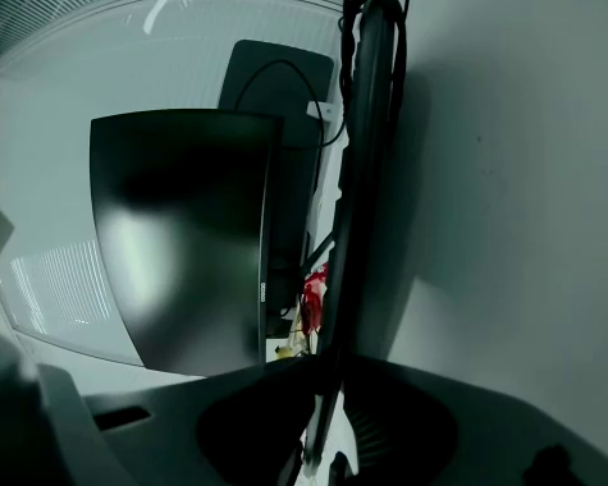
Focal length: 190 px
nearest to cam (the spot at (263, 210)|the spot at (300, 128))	The spot at (263, 210).
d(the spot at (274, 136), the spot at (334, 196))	144 mm.
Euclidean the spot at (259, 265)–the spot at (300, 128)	321 mm.
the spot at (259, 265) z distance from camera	353 mm.
